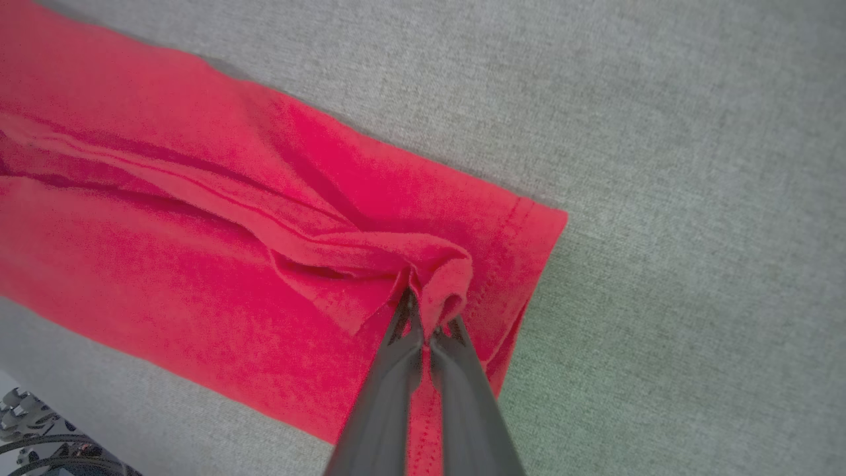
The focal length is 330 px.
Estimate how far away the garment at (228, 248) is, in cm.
14.7
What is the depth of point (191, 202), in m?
0.132
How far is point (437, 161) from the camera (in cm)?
13.2
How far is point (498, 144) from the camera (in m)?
0.130
